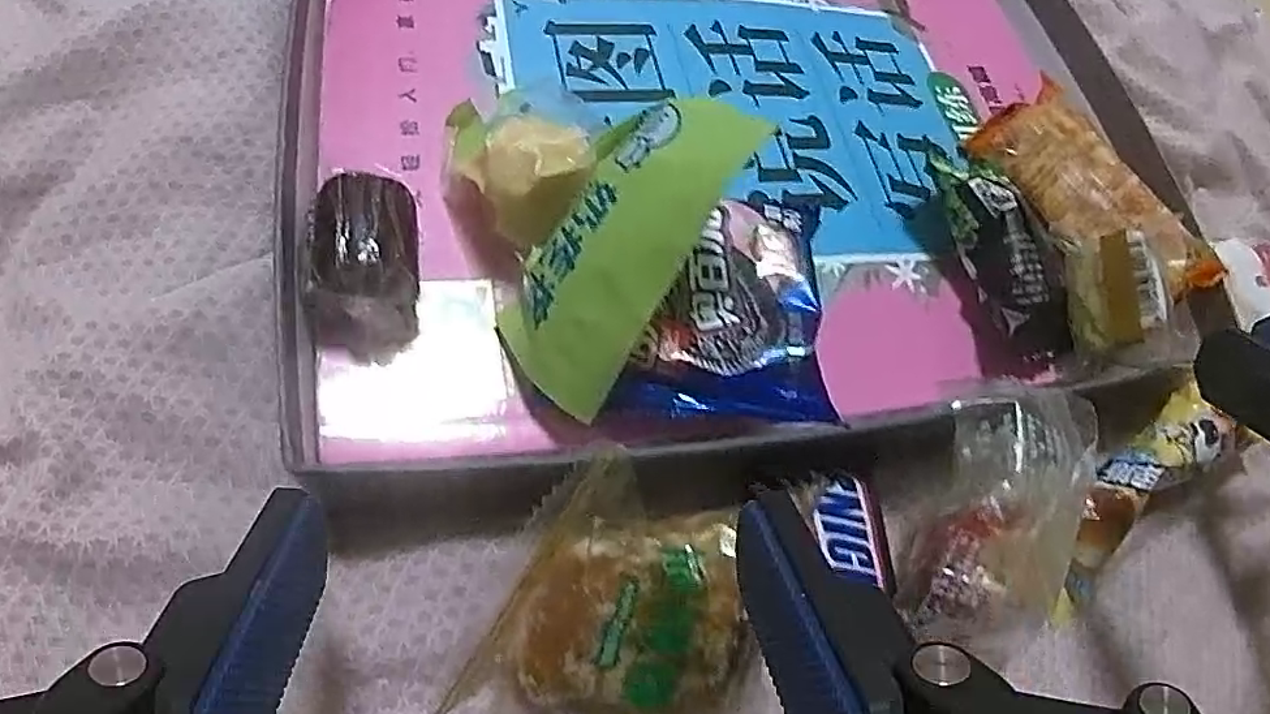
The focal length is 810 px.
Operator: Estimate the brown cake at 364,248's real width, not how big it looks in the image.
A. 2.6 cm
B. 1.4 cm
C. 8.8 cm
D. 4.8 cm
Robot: A. 2.6 cm
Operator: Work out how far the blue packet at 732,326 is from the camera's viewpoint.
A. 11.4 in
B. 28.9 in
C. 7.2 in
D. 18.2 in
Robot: C. 7.2 in
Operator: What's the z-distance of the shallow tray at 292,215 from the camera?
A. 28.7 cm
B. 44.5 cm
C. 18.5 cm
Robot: C. 18.5 cm
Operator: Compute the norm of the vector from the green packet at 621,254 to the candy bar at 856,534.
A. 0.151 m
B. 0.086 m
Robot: B. 0.086 m
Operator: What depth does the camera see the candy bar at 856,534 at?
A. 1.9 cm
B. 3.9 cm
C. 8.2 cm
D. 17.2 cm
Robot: D. 17.2 cm
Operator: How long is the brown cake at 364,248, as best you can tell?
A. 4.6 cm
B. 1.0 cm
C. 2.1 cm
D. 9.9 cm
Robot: A. 4.6 cm
